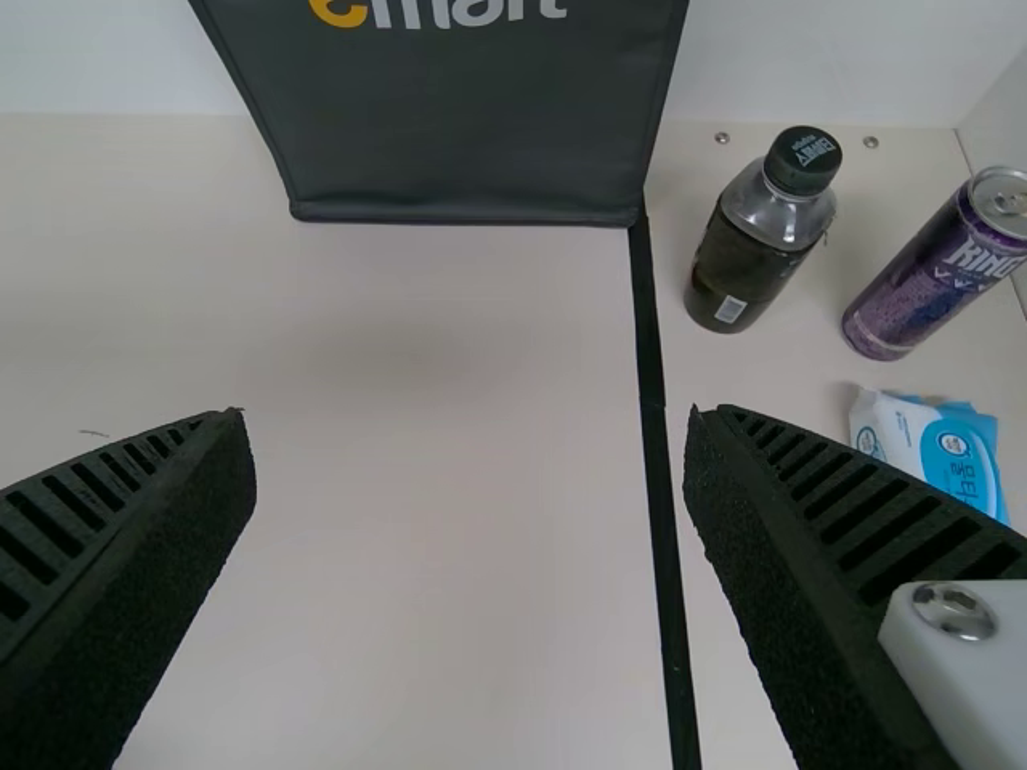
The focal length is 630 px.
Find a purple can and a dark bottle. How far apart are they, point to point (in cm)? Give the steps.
Purple can: at (971, 244), depth ≈ 37.2 cm
Dark bottle: at (775, 209), depth ≈ 38.7 cm
Gap in the image plane ≈ 11.4 cm
Depth gap = 38.7 − 37.2 = 1.5 cm
Straight-line distance = √(gap in the image plane² + depth gap²) = √(11.4² + 1.5²) = 11.5 cm
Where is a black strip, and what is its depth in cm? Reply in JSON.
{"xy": [644, 287], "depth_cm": 51.9}
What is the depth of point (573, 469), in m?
0.454
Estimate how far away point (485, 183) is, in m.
0.510
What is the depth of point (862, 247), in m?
0.538
